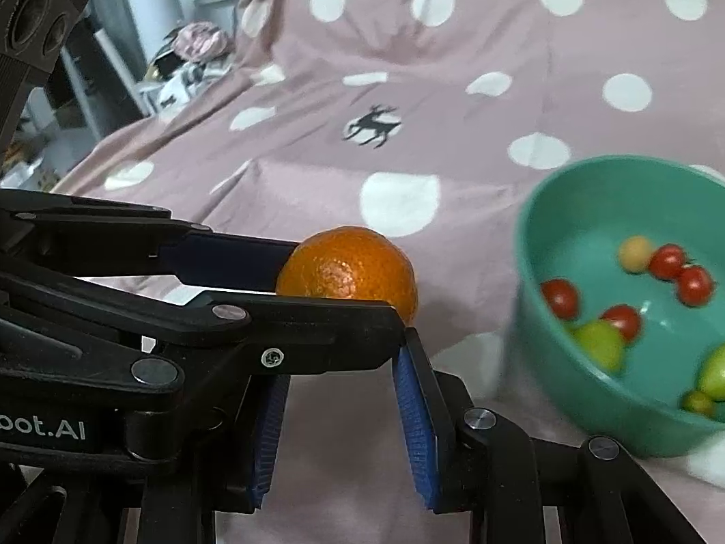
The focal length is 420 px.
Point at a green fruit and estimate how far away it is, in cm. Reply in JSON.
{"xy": [599, 338], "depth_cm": 19.3}
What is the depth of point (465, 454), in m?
0.07
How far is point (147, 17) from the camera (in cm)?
108.6
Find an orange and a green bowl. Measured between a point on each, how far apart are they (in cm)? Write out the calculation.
Orange: at (349, 261), depth ~ 12.2 cm
Green bowl: at (576, 218), depth ~ 26.8 cm
Gap across the image ~ 16.8 cm
Depth gap = 26.8 - 12.2 = 14.6 cm
Straight-line distance = sqrt(gap across the image**2 + depth gap**2) = sqrt(16.8**2 + 14.6**2) = 22.3 cm
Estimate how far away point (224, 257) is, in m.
0.14
